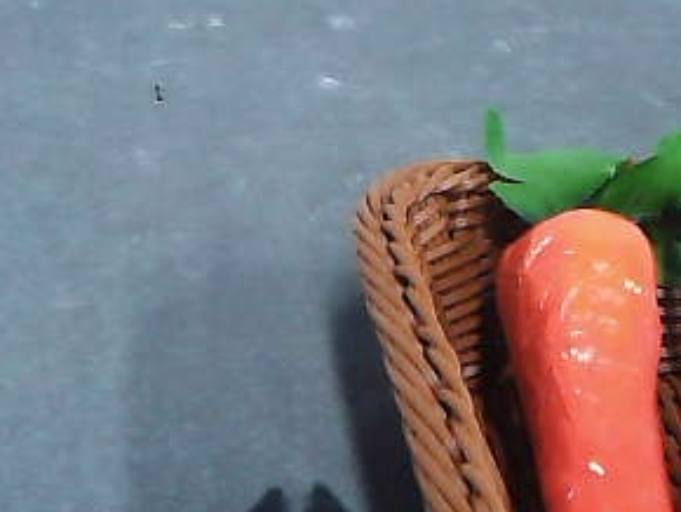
is the camera less than 45 centimetres away from the spot at (153, 278)
Answer yes or no.

yes

Is the spot at (466, 430) nearer to the point the photo was taken from than the spot at (210, 475)? Answer yes or no.

yes

Give me the depth of the spot at (88, 179). (in cm) Answer in a sentence.

It's about 40.4 centimetres away.

Next, the distance between the spot at (597, 200) and the spot at (426, 144). (in cm) Tell me briefly.

Approximately 16.5 centimetres.

quick check: the spot at (597, 200) or the spot at (426, 144) closer to cam? Tell me briefly.

The spot at (597, 200), I think.

How distant is the spot at (210, 475) from the spot at (271, 433), in cm? Answer in a sentence.

My estimate is 2.3 centimetres.

